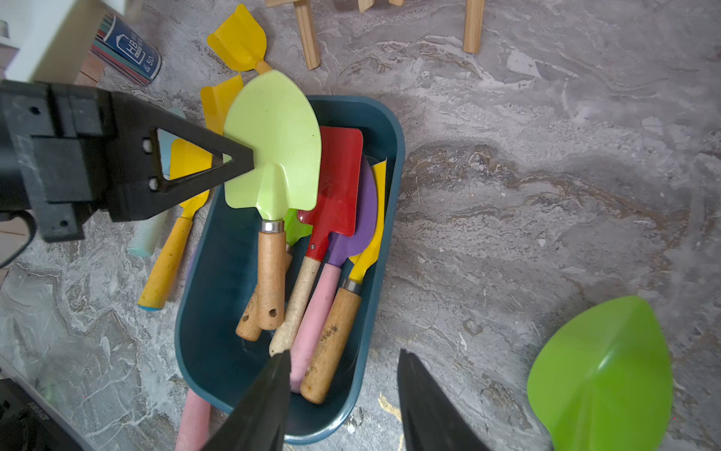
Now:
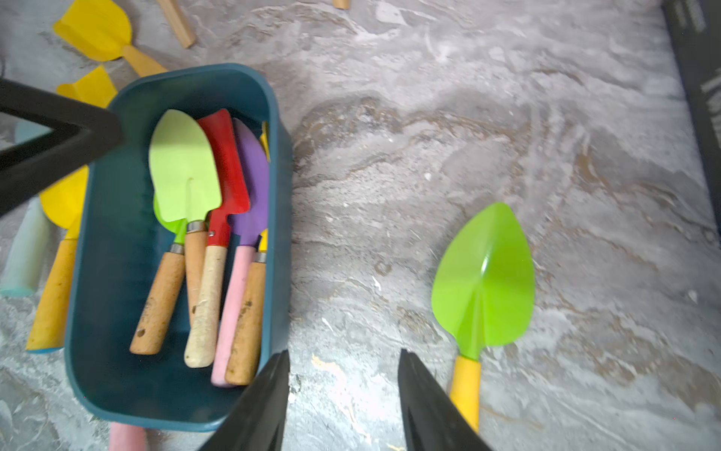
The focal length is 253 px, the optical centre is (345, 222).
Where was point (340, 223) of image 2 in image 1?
[432, 267]
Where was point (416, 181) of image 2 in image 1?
[527, 244]
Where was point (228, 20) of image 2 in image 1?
[353, 49]
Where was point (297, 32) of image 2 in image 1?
[419, 69]
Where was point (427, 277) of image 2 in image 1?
[524, 353]
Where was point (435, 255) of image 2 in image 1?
[537, 330]
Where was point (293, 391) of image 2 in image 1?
[353, 423]
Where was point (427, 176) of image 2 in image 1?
[541, 242]
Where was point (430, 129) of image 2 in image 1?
[553, 192]
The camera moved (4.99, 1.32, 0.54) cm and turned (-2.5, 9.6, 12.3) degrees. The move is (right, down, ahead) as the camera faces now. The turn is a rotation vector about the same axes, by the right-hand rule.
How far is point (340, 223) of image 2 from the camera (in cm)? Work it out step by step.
Match in image 1: (432, 267)
Lens distortion: small
Corrected for the turn = (432, 267) rotated by (2.5, -9.6, -12.3) degrees = (393, 240)
Disparity in x = 393 − 340 = 53 px
Pixels from centre = 393 − 345 = 48 px
Depth = (focal length × move right − pixels from centre × move ahead) / disparity = (253 × 4.99 − 48 × 0.54) / 53 = (1262.47 − 25.92) / 53 = 1236.55 / 53 = 23.3 cm
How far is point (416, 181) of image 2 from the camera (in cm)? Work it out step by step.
Match in image 1: (527, 244)
Lens distortion: small
Corrected for the turn = (527, 244) rotated by (2.5, -9.6, -12.3) degrees = (469, 200)
Disparity in x = 469 − 416 = 53 px
Pixels from centre = 469 − 345 = 124 px
Depth = (focal length × move right − pixels from centre × move ahead) / disparity = (253 × 4.99 − 124 × 0.54) / 53 = (1262.47 − 66.96) / 53 = 1195.51 / 53 = 22.6 cm
